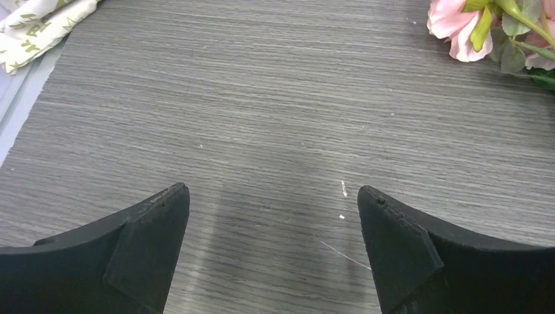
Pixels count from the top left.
What forward advance puts the fingertips level with the cream ribbon in centimeters? A rough figure will do. -> 16 cm
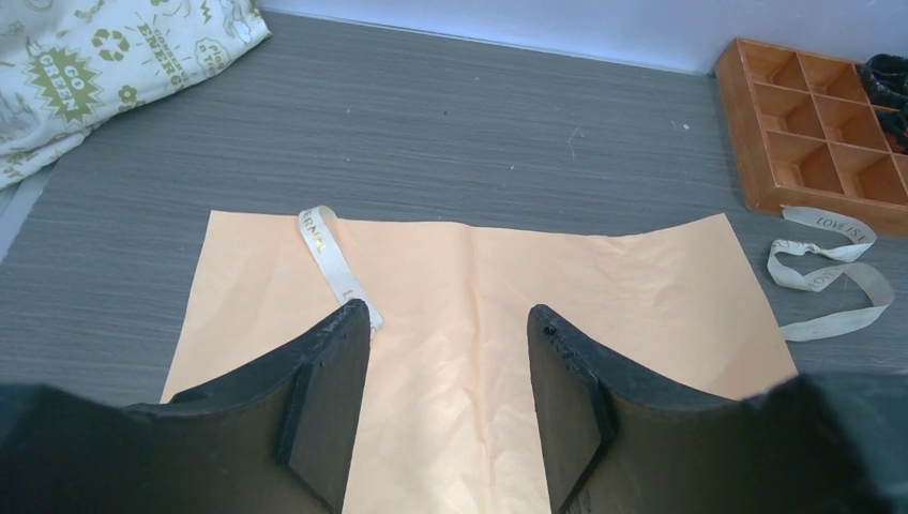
What forward advance puts the fingertips level with the plain orange paper sheet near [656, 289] in centimeters? A rough figure will do. -> 19 cm
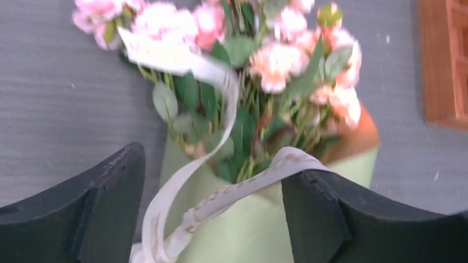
What forward advance puts the fingertips level with the cream ribbon near [168, 57] in centimeters? A rough figure will do. -> 16 cm
